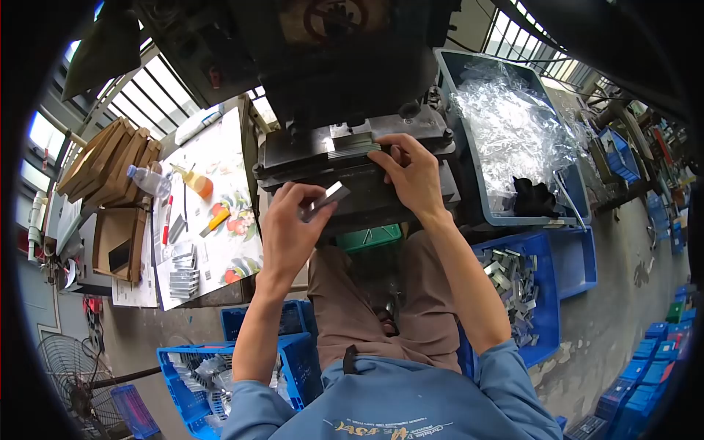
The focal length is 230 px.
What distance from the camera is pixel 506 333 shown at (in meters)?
0.267

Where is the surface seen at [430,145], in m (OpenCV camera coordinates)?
(0.117, -0.151, 0.346)

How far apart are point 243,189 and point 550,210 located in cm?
74.1

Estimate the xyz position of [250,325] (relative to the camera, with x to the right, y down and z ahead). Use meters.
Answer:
(-0.154, 0.126, 0.268)

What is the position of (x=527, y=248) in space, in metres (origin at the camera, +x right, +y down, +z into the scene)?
(0.754, 0.061, 0.821)

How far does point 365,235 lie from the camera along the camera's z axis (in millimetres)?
1077

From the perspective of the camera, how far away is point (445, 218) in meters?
0.300

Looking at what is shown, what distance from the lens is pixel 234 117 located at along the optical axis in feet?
1.577

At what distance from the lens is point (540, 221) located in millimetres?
400

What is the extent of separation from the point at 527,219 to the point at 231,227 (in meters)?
0.649

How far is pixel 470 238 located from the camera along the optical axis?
92.6cm

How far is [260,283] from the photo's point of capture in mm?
267

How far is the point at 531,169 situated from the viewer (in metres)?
0.427

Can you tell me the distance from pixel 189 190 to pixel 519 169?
0.845 metres

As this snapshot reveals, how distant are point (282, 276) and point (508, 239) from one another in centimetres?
90.3

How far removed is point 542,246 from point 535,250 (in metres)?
0.050

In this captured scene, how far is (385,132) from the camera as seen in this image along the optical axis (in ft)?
1.075
